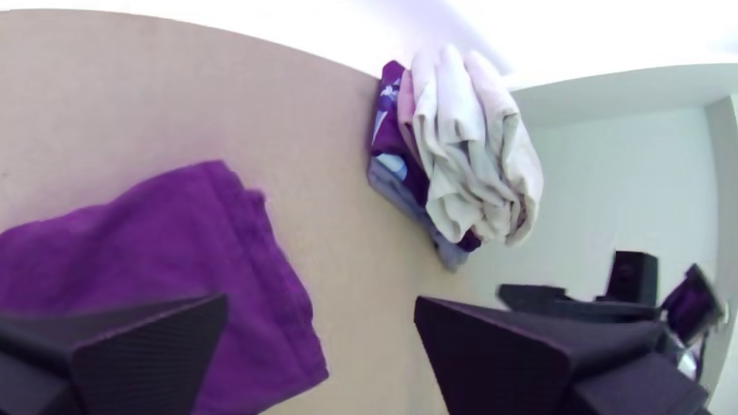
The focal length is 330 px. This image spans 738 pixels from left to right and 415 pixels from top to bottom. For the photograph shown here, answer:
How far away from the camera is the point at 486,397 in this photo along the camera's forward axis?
0.224 feet

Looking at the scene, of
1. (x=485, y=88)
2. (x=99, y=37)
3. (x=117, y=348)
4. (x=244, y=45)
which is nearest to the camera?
(x=117, y=348)

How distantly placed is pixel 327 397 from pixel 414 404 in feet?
0.744

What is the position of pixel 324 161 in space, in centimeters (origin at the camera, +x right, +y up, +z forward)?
(-4.9, 5.1, 35.7)

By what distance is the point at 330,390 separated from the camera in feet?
1.051

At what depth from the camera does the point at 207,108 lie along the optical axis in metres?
0.247

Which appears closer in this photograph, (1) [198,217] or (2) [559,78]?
(1) [198,217]

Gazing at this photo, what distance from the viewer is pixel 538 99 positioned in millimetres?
1174

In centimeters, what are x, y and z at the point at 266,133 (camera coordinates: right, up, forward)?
(-9.6, 7.2, 29.6)

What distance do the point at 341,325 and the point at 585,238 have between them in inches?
61.31

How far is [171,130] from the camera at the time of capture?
0.218 meters

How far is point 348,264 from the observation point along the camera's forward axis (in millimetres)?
368

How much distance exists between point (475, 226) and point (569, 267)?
1.294 m

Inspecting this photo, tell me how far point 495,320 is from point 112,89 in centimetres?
27.1

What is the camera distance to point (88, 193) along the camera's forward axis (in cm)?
16.1

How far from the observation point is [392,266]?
0.441m

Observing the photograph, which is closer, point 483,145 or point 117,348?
point 117,348

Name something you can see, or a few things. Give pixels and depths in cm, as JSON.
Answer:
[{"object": "purple-looking shirt", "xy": [200, 261], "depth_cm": 18.9}]
